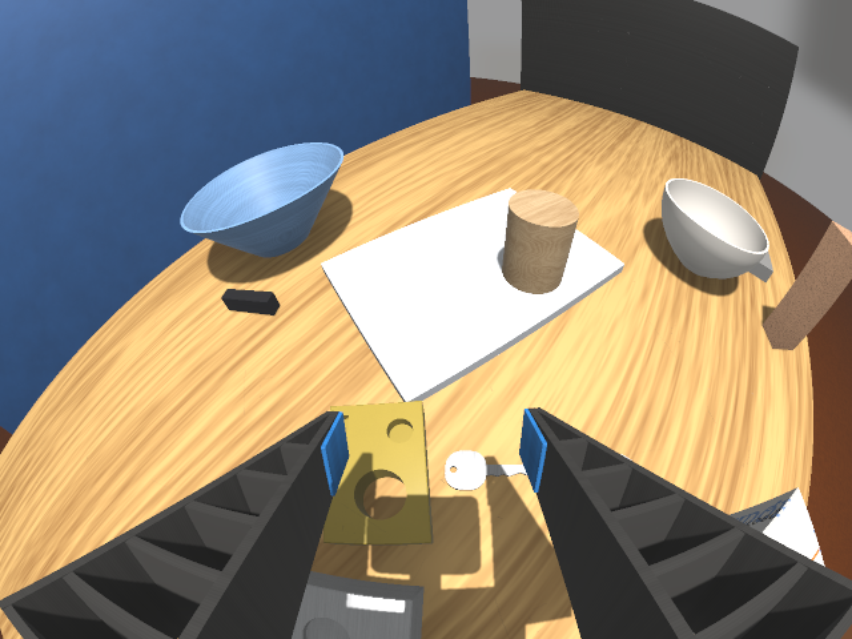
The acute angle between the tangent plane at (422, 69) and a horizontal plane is 90°.
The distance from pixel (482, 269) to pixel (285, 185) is 25.0 cm.
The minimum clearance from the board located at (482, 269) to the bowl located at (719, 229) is 5.9 cm.
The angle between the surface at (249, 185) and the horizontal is 54°.
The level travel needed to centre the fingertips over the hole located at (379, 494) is 3.1 cm.
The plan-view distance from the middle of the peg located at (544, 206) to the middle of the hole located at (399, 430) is 15.9 cm.
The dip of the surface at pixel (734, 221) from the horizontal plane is 76°.
